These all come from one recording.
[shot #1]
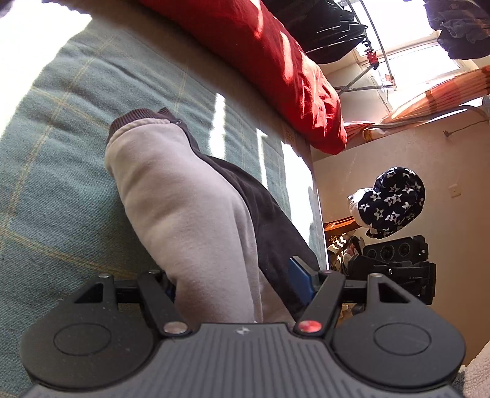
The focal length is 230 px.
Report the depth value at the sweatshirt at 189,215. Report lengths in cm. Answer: Close to 11.3 centimeters.
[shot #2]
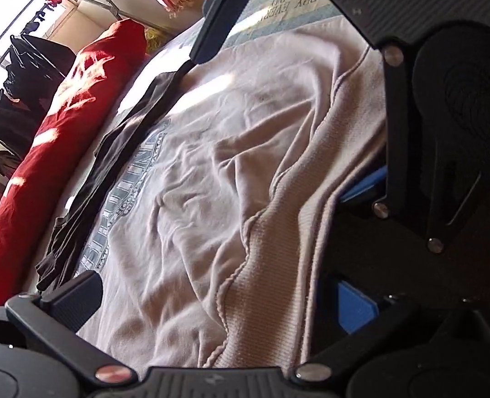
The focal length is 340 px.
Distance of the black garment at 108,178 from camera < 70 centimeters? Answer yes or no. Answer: Yes
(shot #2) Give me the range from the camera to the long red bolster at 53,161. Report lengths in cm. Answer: About 76.6 centimeters from the camera.
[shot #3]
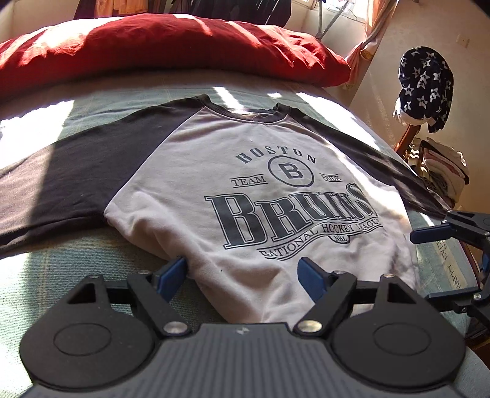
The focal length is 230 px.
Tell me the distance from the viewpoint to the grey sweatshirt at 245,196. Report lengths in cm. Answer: Maybe 24.0 centimeters.
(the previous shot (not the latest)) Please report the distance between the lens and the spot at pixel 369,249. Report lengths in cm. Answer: Roughly 16.7 centimeters from the viewpoint.
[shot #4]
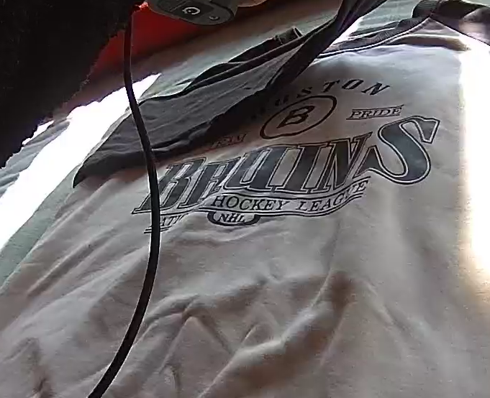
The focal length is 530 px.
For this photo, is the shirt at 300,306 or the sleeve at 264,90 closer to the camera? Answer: The nearer one is the shirt.
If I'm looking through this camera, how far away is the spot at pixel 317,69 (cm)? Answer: 47.4 centimeters.
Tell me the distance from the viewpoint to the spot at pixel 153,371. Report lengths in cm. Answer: The depth is 25.9 centimeters.
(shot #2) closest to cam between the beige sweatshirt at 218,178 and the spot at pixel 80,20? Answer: The beige sweatshirt at 218,178, it seems.
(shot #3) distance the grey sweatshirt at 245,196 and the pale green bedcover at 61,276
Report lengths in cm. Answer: Around 19.5 centimeters, point to point.
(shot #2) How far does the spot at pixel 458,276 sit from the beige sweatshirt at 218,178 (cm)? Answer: Estimated: 18.2 centimeters.
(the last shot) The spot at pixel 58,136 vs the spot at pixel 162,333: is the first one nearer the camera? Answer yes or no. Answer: No
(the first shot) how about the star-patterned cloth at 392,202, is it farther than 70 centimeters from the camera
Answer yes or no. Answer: Yes
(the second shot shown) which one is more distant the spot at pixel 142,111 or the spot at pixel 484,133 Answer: I think the spot at pixel 142,111.
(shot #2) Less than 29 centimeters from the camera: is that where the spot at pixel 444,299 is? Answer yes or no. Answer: Yes
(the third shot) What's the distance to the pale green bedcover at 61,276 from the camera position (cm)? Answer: 13.7 centimeters.
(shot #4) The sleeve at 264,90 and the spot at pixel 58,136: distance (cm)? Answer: I'd say 44.5 centimeters.
